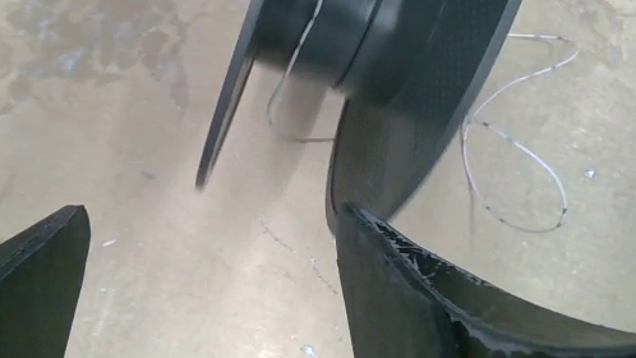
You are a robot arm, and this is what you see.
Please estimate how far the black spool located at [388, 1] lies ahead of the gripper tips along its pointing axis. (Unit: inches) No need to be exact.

3 inches

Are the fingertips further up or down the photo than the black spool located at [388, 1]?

Down

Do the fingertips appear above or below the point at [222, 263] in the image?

Above

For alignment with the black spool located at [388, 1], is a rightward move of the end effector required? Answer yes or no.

Yes

